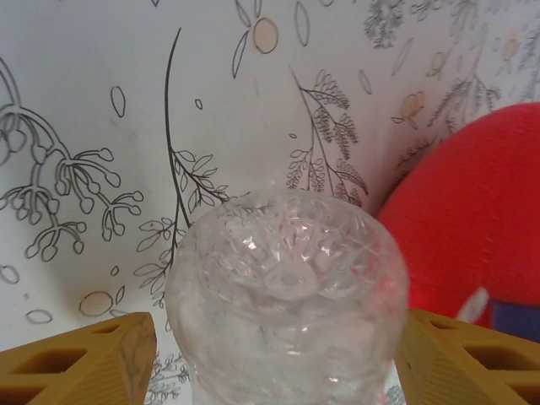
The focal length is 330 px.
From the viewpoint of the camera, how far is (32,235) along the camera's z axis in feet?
0.260

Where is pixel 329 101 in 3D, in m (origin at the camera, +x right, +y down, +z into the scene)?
(0.021, -0.034, 0.111)

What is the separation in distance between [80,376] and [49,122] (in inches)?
2.05

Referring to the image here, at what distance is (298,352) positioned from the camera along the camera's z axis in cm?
8.3

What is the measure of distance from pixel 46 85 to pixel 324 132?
8.1 centimetres

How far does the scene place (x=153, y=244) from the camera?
0.099 meters

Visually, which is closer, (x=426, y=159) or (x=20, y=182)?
(x=20, y=182)

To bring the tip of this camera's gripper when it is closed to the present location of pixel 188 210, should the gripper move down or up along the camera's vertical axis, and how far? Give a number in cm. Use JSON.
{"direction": "up", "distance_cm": 3.3}

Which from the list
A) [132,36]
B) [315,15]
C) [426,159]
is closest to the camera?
[132,36]

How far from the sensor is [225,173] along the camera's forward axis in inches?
3.98

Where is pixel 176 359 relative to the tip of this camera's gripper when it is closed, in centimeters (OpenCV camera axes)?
(-3.6, 2.5, 3.3)

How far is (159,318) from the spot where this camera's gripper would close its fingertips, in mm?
43

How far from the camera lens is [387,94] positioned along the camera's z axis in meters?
0.125

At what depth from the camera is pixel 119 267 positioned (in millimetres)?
96

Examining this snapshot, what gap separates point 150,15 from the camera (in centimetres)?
7.2

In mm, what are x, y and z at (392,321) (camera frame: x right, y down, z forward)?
(35, 33, 91)

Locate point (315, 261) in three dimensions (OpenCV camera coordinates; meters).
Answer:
(0.014, 0.017, 0.094)

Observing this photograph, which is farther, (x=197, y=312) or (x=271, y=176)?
(x=271, y=176)

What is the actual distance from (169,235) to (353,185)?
3.04 inches

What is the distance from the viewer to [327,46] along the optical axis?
0.101m

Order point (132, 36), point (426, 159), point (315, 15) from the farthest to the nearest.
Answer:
point (426, 159) > point (315, 15) > point (132, 36)

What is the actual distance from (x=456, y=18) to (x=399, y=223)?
8.2 cm

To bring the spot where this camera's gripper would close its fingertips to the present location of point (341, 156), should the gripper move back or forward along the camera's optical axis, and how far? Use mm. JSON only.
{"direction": "forward", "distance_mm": 32}

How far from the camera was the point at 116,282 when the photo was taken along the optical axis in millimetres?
97

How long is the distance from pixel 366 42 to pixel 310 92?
0.085 feet

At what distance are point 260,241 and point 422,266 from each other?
5.3 centimetres
